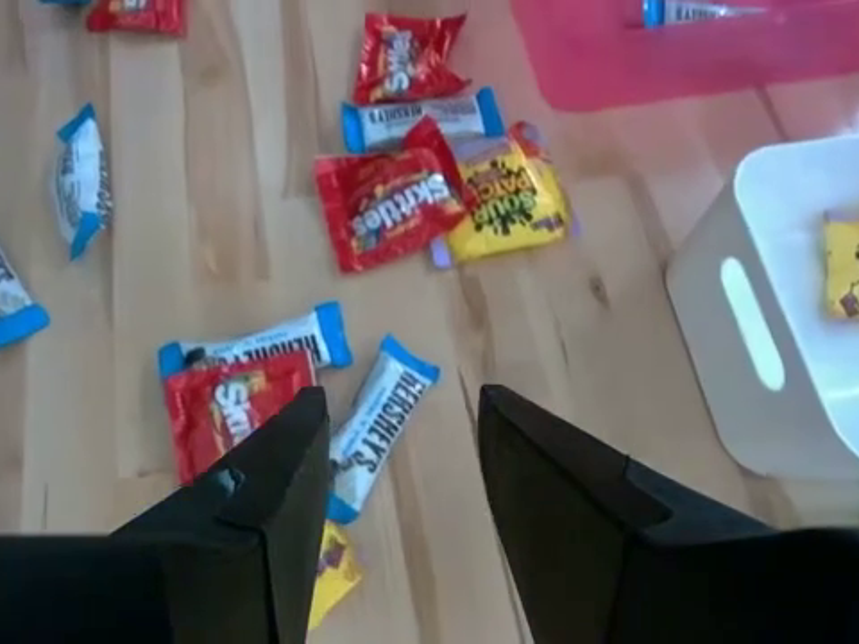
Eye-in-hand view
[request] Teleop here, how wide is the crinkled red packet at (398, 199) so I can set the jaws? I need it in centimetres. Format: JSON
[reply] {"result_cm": 7.7}
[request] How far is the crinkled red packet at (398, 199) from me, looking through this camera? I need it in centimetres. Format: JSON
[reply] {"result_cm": 31.0}
